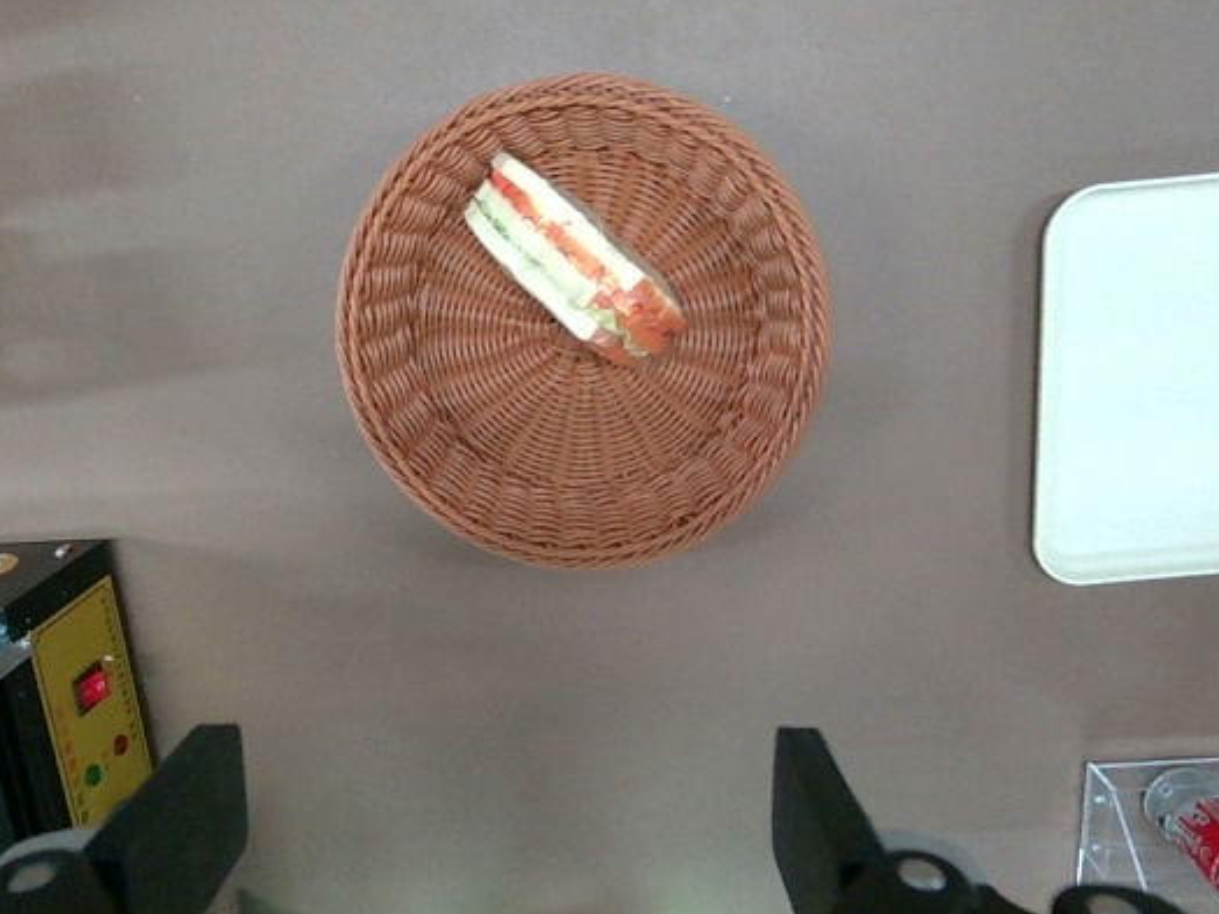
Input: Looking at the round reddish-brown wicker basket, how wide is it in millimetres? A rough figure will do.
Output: Roughly 291 millimeters.
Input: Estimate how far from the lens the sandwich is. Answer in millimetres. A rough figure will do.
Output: Around 467 millimeters.
